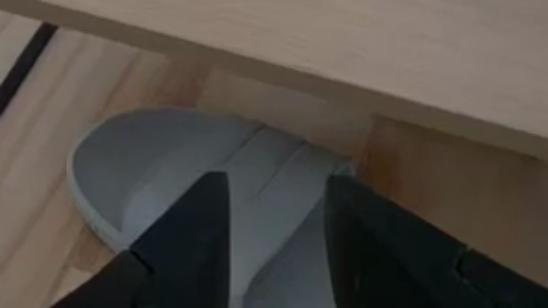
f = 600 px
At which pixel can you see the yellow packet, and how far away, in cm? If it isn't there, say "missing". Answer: missing
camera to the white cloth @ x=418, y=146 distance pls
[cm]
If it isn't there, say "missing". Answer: missing
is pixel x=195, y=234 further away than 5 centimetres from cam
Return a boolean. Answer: true
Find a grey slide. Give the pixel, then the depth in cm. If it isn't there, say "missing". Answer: x=180, y=164, 30.0 centimetres
